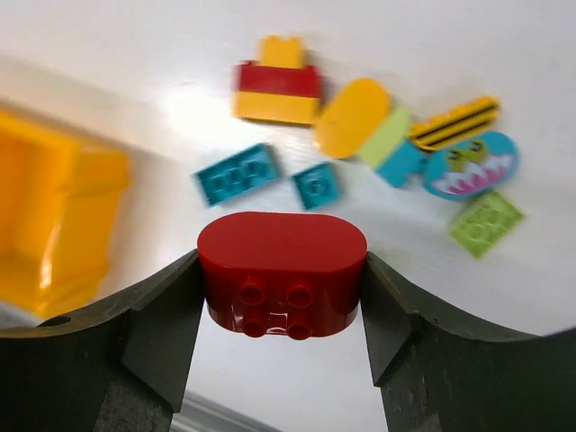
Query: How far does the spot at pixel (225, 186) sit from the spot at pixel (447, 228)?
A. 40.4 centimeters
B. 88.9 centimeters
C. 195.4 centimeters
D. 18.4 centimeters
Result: D
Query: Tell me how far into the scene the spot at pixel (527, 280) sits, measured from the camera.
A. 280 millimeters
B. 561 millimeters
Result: A
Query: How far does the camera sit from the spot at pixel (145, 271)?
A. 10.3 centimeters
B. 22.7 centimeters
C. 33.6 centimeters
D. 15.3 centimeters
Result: C
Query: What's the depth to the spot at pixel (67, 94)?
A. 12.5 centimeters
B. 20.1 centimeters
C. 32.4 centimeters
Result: C
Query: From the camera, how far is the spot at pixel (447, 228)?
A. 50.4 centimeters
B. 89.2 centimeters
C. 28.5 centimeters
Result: C
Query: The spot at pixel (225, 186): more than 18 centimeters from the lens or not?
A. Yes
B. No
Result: A
